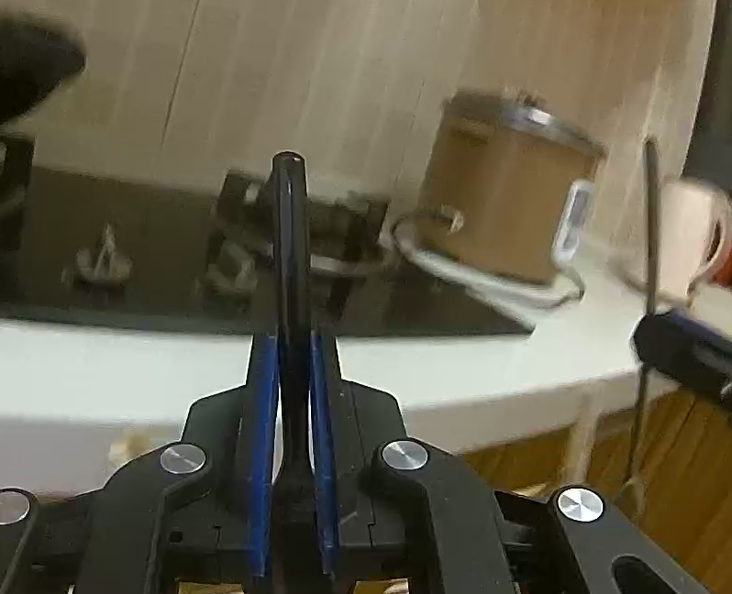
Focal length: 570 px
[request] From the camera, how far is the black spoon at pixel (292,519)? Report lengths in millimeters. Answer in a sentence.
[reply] I'd say 95 mm.
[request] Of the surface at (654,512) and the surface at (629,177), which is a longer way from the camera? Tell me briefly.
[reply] The surface at (629,177), by depth.
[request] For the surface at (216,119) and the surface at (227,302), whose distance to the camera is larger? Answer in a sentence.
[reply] The farther one is the surface at (216,119).
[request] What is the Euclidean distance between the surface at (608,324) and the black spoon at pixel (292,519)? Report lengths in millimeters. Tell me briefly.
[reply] Somewhere around 704 mm.
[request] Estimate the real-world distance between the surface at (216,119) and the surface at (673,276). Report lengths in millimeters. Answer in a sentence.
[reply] That's roughly 889 mm.
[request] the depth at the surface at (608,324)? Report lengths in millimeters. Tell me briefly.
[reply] About 712 mm from the camera.
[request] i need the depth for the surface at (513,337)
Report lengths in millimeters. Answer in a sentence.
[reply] It's about 543 mm away.
